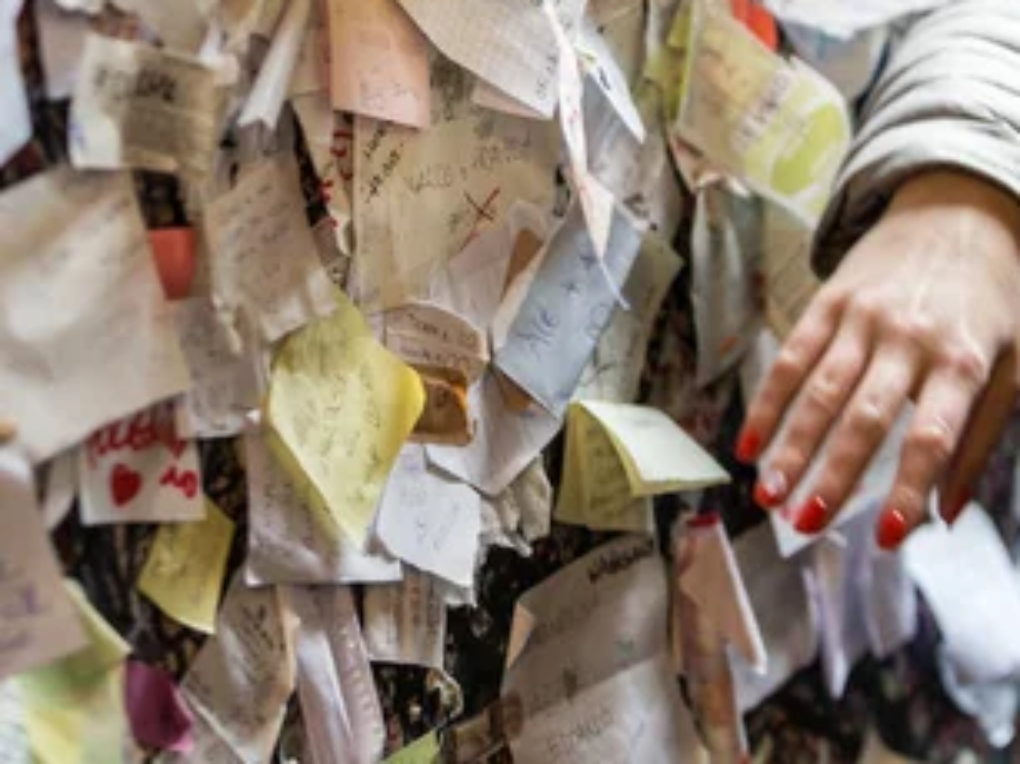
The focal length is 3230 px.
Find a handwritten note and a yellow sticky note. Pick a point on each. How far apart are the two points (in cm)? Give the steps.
Handwritten note: pixel (598, 715), depth: about 142.0 cm
Yellow sticky note: pixel (345, 412), depth: about 125.3 cm
Gap in the image plane: about 18.1 cm
Depth gap = 142.0 - 125.3 = 16.7 cm
Straight-line distance = sqrt(gap in the image plane^2 + depth gap^2) = sqrt(18.1^2 + 16.7^2) = 24.6 cm
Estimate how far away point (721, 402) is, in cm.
152.3
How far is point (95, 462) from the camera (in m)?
1.173
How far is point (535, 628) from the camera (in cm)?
139.1
